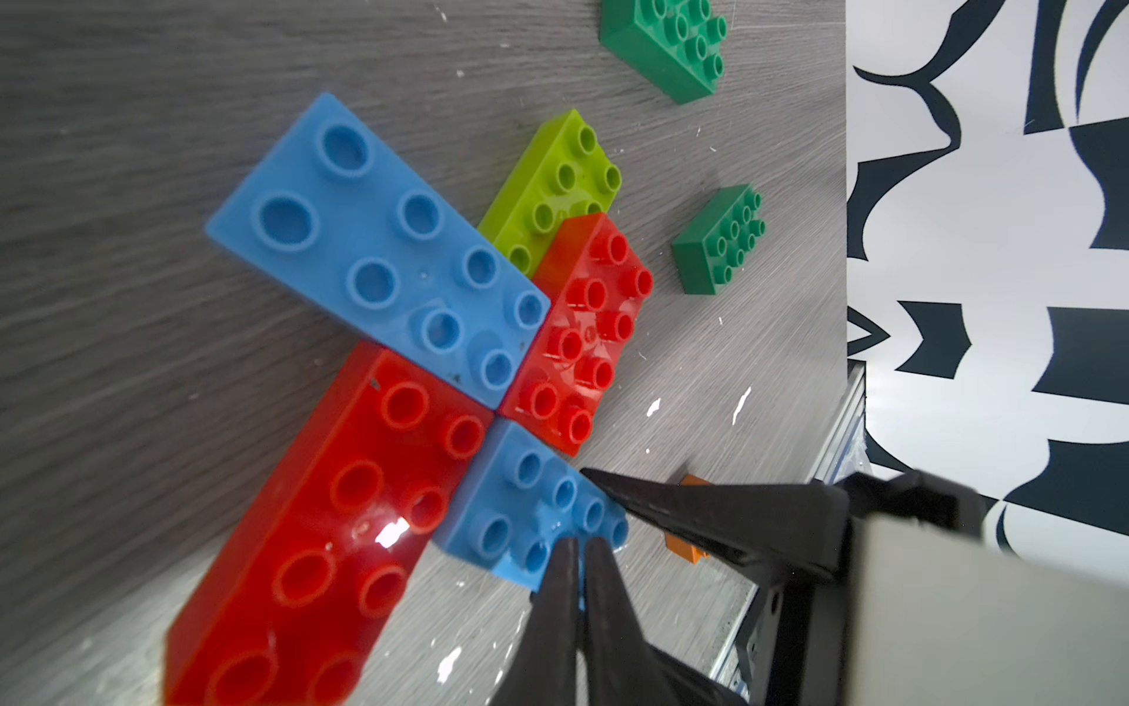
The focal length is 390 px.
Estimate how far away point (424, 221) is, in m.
0.082
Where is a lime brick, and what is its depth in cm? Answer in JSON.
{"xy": [566, 180], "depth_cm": 12.2}
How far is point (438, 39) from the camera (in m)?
0.119
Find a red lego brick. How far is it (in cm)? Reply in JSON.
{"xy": [276, 628], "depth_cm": 6.7}
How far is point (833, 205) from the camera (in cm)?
41.1
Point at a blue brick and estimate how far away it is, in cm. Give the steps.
Position in the image: (335, 219)
Endpoints: (346, 322), (447, 204)
Size in pixels = √((447 − 346)² + (322 − 204)²) = 155 px
True size ≈ 3.0 cm
Distance from the camera = focal length × true size ÷ size in pixels = 390 × 3.0 ÷ 155 = 7.5 cm
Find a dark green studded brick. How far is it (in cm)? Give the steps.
Position in the image: (715, 243)
Endpoints: (682, 283), (760, 196)
Size in pixels = √((760 − 682)² + (283 − 196)²) = 117 px
True size ≈ 6.7 cm
Distance from the camera = focal length × true size ÷ size in pixels = 390 × 6.7 ÷ 117 = 22.3 cm
